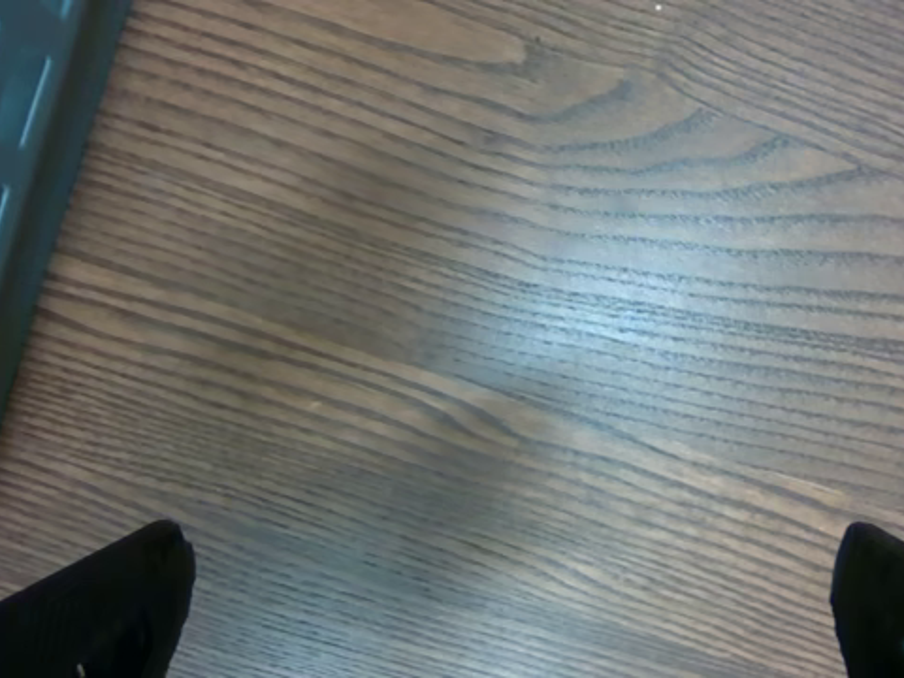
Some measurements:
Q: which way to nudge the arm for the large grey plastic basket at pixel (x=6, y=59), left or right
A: The answer is left.
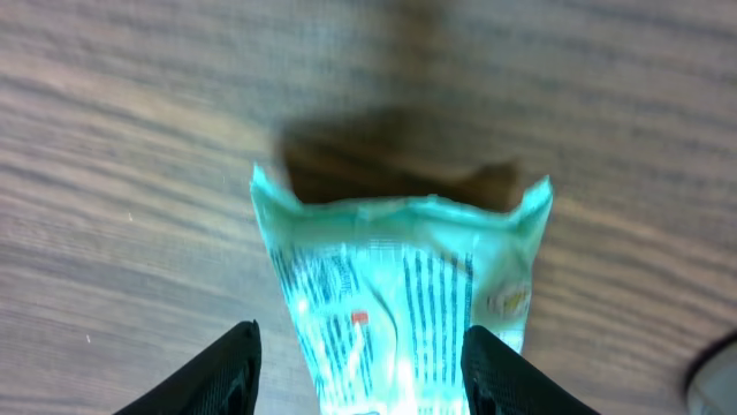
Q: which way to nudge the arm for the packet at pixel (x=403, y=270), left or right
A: The answer is right.
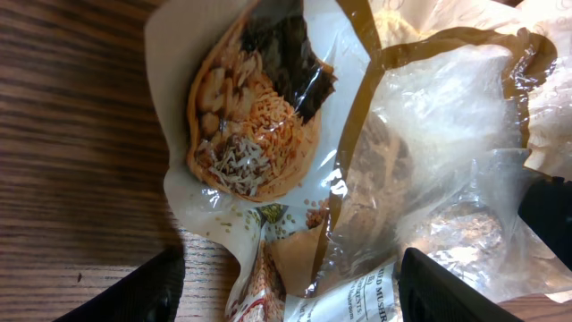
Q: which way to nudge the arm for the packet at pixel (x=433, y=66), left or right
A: The answer is right.
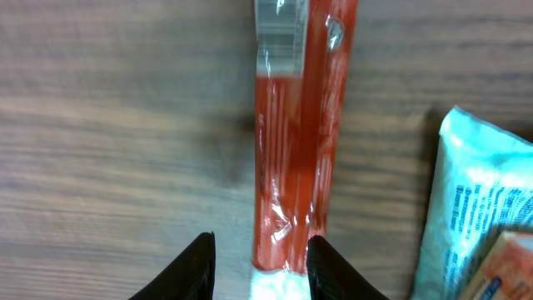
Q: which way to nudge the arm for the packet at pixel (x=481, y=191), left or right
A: The answer is right.
